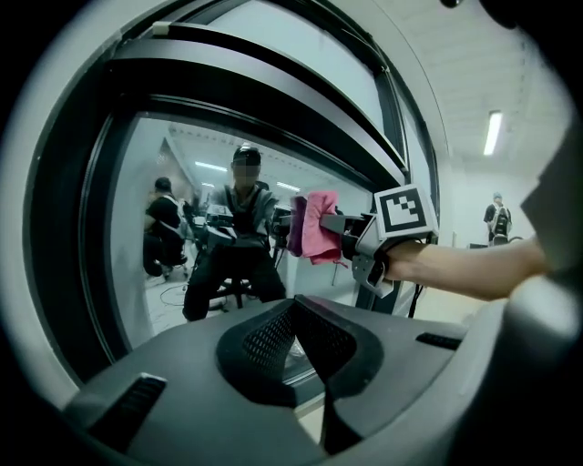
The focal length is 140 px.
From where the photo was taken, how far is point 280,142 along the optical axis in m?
0.286

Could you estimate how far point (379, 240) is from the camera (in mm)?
168

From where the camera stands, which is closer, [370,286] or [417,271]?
[417,271]

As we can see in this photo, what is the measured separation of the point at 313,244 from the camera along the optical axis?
0.281 meters

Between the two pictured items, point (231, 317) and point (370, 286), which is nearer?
point (231, 317)

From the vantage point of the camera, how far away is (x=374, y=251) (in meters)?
0.173

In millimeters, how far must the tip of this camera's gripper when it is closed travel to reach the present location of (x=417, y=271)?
166

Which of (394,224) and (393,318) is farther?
(394,224)

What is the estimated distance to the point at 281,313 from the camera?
84mm

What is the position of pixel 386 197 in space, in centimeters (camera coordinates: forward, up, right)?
(16.3, 4.6, 12.5)

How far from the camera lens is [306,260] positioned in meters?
1.199

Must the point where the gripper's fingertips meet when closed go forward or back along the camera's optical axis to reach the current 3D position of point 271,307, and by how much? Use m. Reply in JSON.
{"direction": "back", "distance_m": 0.022}

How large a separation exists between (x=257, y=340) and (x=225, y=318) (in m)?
0.023

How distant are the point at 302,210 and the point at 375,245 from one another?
17.5 centimetres

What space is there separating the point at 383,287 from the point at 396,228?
0.102 meters

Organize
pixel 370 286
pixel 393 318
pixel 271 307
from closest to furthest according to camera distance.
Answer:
pixel 393 318
pixel 271 307
pixel 370 286

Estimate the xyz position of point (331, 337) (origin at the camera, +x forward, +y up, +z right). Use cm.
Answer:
(6.6, -6.1, 2.1)

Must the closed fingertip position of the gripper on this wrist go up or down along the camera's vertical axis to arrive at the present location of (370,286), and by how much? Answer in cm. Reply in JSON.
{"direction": "down", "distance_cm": 3.1}

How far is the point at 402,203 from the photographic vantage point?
14.9 centimetres

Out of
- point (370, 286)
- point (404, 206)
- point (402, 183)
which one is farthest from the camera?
point (402, 183)

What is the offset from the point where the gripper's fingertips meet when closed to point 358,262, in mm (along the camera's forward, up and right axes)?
(97, 4, 96)

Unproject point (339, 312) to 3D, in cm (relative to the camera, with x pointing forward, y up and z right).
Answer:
(7.7, -5.1, 2.9)

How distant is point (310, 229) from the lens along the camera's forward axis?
0.283 m

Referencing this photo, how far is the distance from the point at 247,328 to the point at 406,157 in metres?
0.763

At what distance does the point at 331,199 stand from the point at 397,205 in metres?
0.138

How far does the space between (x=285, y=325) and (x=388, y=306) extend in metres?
0.634

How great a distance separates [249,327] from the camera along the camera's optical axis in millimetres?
62
